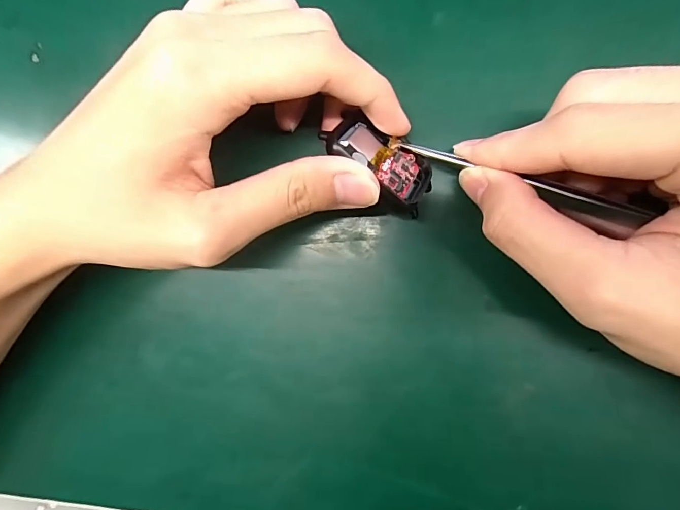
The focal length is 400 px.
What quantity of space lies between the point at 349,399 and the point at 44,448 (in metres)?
0.17

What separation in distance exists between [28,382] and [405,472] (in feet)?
0.63

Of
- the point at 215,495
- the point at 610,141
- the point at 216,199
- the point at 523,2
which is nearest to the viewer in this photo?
the point at 610,141

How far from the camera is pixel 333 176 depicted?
14.6cm

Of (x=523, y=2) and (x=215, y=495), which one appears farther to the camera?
(x=215, y=495)

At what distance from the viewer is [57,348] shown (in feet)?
0.66

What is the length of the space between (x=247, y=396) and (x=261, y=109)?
0.13 m

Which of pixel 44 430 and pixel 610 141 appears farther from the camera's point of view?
pixel 44 430

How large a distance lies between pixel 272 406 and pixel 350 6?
18.9cm

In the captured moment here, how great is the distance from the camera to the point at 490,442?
0.18 m

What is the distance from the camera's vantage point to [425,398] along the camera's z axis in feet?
0.60

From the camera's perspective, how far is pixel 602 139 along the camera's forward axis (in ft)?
0.38

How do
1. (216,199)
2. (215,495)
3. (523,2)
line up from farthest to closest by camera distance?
(215,495)
(523,2)
(216,199)

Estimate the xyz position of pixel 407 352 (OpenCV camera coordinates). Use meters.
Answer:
(0.031, 0.045, 0.186)

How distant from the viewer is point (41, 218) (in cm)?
14.8

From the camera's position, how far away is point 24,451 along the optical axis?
0.706 ft

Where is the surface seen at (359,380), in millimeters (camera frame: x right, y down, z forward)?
(9, 58, 188)

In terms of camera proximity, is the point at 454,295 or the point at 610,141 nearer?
the point at 610,141

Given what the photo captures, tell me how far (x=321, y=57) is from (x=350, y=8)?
0.07 m

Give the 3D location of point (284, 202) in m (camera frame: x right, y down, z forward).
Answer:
(-0.020, -0.019, 0.146)

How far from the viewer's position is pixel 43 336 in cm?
20.0

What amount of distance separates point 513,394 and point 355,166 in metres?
0.12

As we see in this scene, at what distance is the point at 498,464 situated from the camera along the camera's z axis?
0.18 m
